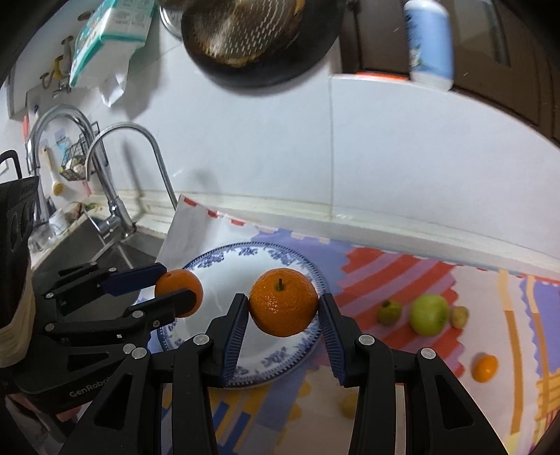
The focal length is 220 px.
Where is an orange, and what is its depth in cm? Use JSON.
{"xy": [282, 299], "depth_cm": 10.9}
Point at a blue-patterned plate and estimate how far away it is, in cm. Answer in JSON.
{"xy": [228, 271], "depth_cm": 30.4}
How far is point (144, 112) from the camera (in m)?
0.320
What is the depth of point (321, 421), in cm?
14.3
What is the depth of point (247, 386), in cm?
16.6
